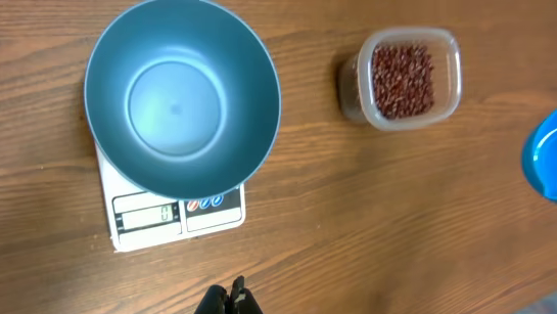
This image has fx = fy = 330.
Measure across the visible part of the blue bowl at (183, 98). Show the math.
Actual size ≈ 16.4 cm
Opposite edges: (85, 99), (280, 99)
Size in pixels = 280 - 85 = 195 px
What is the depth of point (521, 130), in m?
0.612
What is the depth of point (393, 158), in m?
0.498
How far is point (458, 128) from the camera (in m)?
0.546
